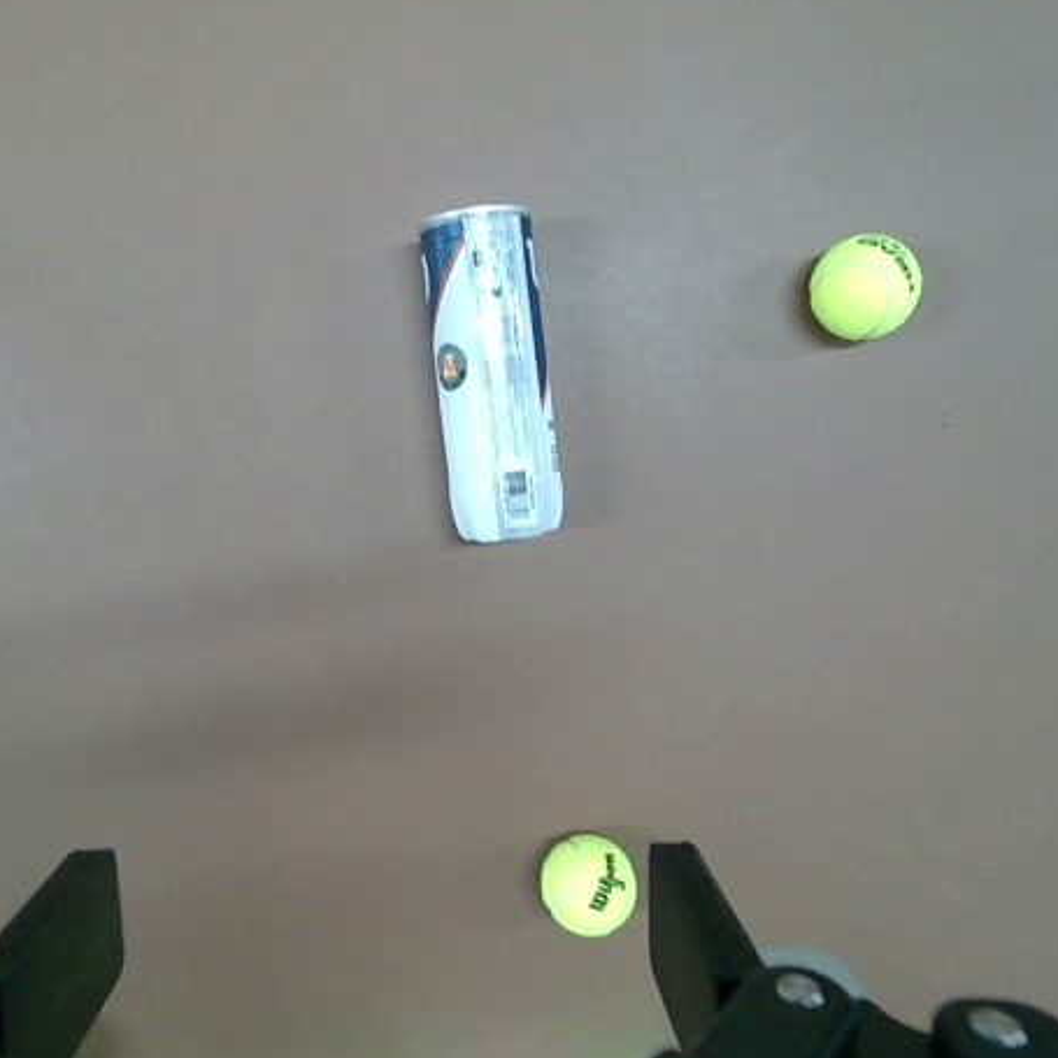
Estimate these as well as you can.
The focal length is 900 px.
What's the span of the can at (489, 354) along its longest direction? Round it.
about 21 centimeters
